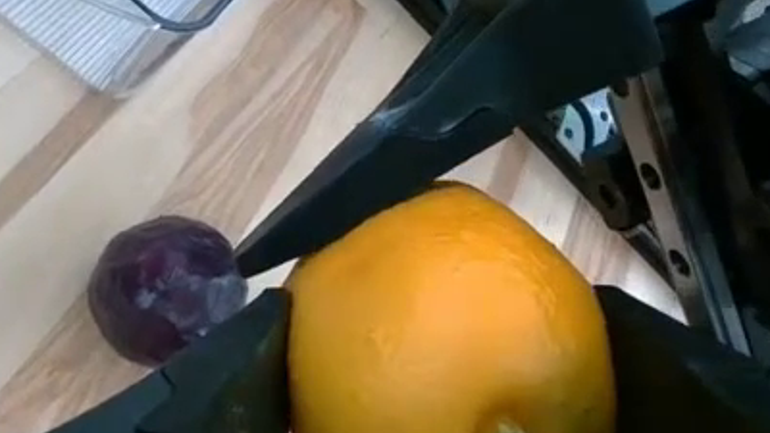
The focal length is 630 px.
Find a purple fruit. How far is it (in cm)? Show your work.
Location: (162, 289)
Edge pixels: (99, 327), (225, 239)
Size in pixels = √((225 − 99)² + (327 − 239)²) = 154 px
Physical size ≈ 6.4 cm
Depth = focal length × physical size ÷ size in pixels = 630 × 6.4 ÷ 154 = 26.2 cm
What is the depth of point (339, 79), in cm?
41.5
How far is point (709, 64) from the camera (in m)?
0.111
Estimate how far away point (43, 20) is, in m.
0.308
